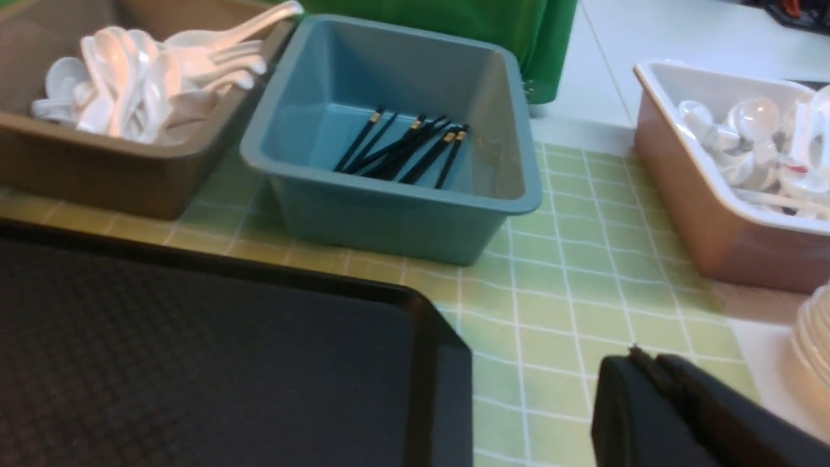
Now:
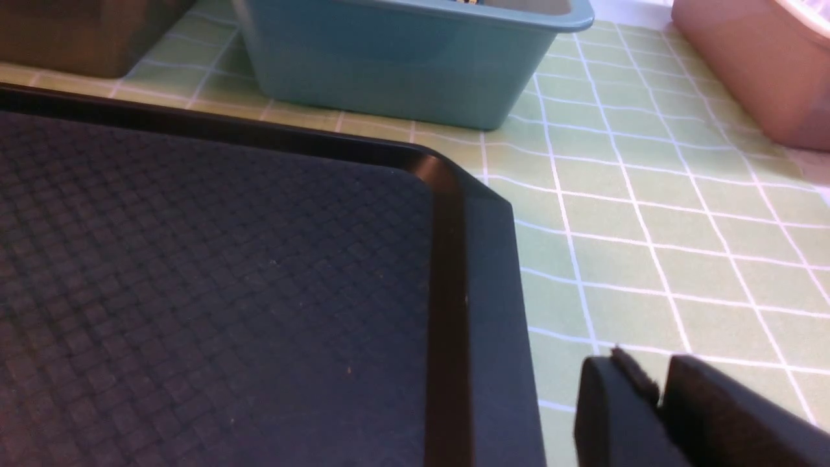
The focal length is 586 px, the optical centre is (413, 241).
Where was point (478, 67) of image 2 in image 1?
[456, 227]
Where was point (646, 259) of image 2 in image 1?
[578, 389]
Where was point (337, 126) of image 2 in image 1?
[345, 265]
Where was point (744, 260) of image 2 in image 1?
hidden
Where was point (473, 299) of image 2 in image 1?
[437, 433]
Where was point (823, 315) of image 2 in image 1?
hidden
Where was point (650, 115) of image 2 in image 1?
[600, 249]
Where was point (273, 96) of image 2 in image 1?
[297, 235]
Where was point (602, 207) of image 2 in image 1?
[550, 338]
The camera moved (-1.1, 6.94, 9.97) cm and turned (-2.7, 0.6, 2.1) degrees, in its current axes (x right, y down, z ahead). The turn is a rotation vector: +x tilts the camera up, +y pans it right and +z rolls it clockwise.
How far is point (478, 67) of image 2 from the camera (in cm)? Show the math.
Match in image 1: (456, 227)
Lens distortion: small
Without the rotation = (456, 227) rotated by (2.7, -0.6, -2.1) degrees = (449, 198)
Parallax in y = 198 − 67 = 131 px
Pixels from centre = 198 − 241 = -43 px
Depth = (focal length × move down − pixels from centre × move ahead) ÷ parallax = (586 × 6.94 − (-43) × 9.97) ÷ 131 = (4066.84 − (-428.71)) ÷ 131 = 4495.55 ÷ 131 = 34.3 cm
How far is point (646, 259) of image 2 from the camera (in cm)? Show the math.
Match in image 1: (578, 389)
Lens distortion: small
Without the rotation = (578, 389) rotated by (2.7, -0.6, -2.1) degrees = (574, 354)
Parallax in y = 354 − 259 = 95 px
Pixels from centre = 354 − 241 = 113 px
Depth = (focal length × move down − pixels from centre × move ahead) ÷ parallax = (586 × 6.94 − 113 × 9.97) ÷ 95 = (4066.84 − 1126.61) ÷ 95 = 2940.23 ÷ 95 = 30.9 cm
